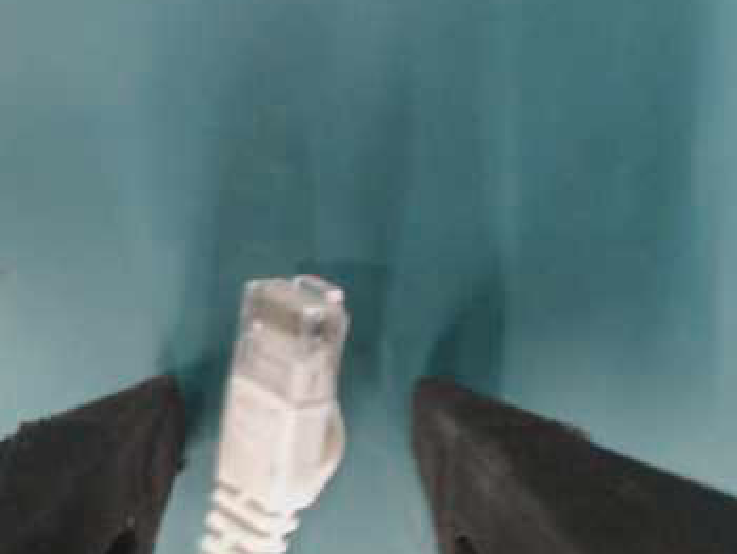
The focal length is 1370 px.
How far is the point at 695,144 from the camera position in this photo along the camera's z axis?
15.7cm

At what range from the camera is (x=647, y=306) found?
0.526 ft

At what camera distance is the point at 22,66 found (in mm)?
160

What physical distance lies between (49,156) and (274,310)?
1.27 inches

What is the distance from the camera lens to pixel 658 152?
157 millimetres

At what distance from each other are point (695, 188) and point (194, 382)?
0.06 metres

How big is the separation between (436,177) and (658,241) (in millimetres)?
26

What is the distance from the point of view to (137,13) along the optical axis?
0.16 meters

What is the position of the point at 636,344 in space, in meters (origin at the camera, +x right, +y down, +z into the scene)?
(0.031, 0.008, 0.161)

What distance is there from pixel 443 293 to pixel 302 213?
19 millimetres

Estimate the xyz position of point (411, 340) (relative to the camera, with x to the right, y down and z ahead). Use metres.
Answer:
(0.005, 0.007, 0.162)

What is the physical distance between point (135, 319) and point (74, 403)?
0.01 m

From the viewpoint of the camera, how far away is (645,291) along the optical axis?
6.30 inches

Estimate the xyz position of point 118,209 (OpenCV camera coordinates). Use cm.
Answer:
(-3.0, -0.8, 16.2)

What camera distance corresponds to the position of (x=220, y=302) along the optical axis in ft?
0.54

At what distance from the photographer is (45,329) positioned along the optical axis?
165 mm

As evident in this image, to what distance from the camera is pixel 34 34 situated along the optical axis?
15.9 cm

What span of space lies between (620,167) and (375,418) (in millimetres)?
41
